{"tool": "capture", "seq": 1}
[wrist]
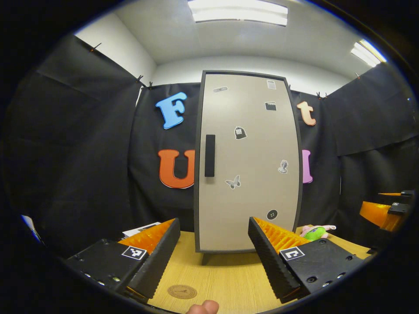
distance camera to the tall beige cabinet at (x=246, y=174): 409 millimeters
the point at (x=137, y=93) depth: 1129 millimeters
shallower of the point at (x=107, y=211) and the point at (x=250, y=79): the point at (x=250, y=79)
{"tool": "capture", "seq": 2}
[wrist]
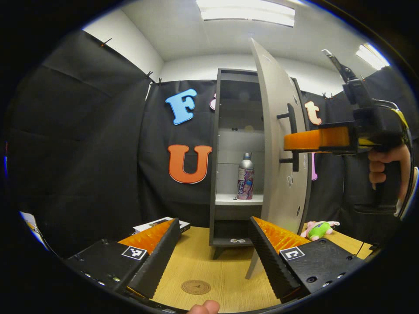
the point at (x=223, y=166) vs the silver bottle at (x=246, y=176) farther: the point at (x=223, y=166)
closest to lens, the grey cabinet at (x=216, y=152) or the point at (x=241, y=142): the grey cabinet at (x=216, y=152)
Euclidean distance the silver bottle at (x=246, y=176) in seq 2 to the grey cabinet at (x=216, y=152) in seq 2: 149 millimeters
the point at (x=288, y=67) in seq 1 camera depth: 1056 millimeters
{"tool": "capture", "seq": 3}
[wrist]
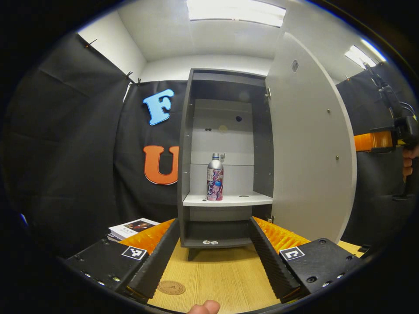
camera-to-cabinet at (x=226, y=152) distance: 747 millimeters
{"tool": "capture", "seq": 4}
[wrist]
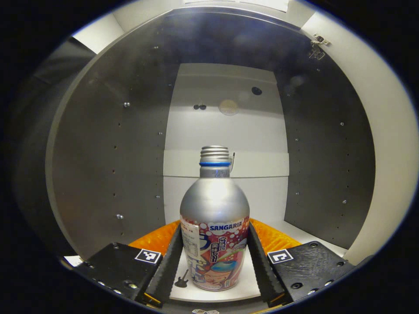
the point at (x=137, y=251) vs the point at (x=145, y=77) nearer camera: the point at (x=137, y=251)
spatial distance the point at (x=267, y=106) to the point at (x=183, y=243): 426 millimeters
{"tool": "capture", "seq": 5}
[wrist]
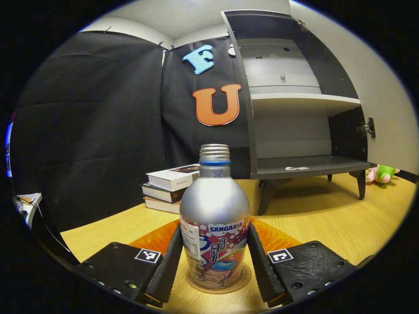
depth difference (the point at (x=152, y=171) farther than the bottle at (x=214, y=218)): 706 millimeters
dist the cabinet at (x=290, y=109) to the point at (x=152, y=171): 780 millimeters
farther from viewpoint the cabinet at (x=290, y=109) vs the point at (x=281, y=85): the point at (x=281, y=85)
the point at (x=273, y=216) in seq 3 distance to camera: 436 millimeters
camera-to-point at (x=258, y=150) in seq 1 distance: 418 millimeters
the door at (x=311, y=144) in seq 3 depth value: 296 millimeters
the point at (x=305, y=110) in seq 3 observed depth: 310 millimeters
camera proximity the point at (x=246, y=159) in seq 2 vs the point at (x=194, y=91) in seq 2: the point at (x=246, y=159) in seq 2
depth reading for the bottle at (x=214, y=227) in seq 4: 84 millimeters
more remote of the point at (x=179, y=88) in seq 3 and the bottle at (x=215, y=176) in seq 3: the point at (x=179, y=88) in seq 3
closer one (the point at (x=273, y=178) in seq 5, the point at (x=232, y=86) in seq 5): the point at (x=273, y=178) in seq 5
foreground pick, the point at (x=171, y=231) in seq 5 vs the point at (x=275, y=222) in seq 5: the point at (x=171, y=231) in seq 5
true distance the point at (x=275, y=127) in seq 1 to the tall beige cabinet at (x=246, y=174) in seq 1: 208 millimeters
